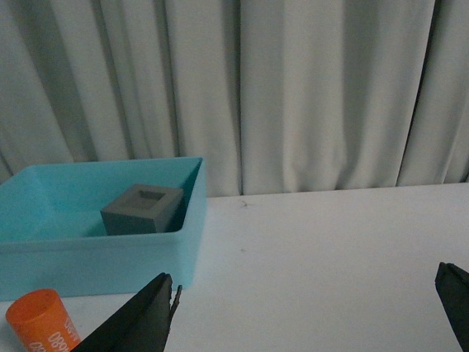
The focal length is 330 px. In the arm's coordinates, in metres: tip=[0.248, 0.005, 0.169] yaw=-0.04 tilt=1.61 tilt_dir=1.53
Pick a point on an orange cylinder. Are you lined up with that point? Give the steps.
Orange cylinder: at (41, 330)
Where the gripper would land if it went straight down: below the picture
Error right in the picture ≈ -0.243 m
Error up in the picture ≈ 0.154 m
Picture right, in the arm's axes = (cos(yaw), sin(yaw)) = (cos(-0.04), sin(-0.04)) = (0.999, -0.040)
Picture up, in the arm's axes = (-sin(yaw), cos(yaw)) = (0.040, 0.999)
Move = error right * picture right + error up * picture up = -0.243 * (0.999, -0.040) + 0.154 * (0.040, 0.999) = (-0.237, 0.164) m
Target = tip + move = (0.248, 0.005) + (-0.237, 0.164) = (0.011, 0.169) m
Length of the move = sqrt((-0.237)^2 + 0.164^2) = 0.288 m
Lined up (within 0.02 m)? 0.288 >= 0.02, so no
